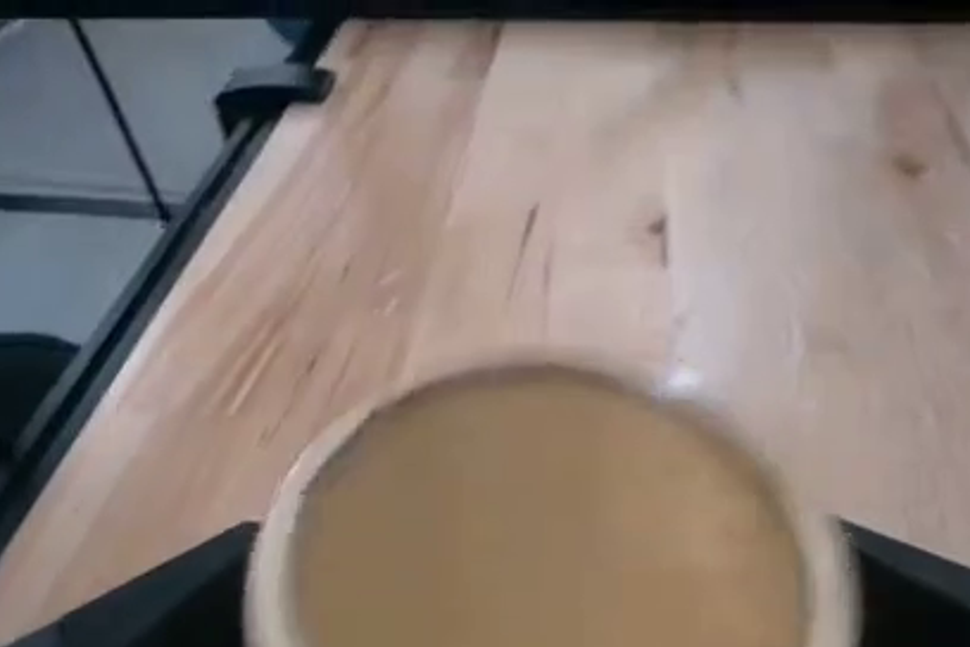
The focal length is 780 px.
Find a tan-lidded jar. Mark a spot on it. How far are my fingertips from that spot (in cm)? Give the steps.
Where the fingertips would meet: pixel (544, 560), depth ≈ 10.9 cm
Tan-lidded jar: pixel (552, 605), depth ≈ 8.8 cm
Ahead = object depth - fingertip depth = 8.8 - 10.9 = -2.1 cm
Right of the fingertips ≈ -0.1 cm
Down from the fingertips ≈ 0.2 cm
Distance = √(ahead² + right² + down²) = √((-2.1)² + (-0.1)² + 0.2²) = 2.1 cm
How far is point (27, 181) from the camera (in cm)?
180.2
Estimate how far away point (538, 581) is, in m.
0.09
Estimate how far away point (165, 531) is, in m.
0.22
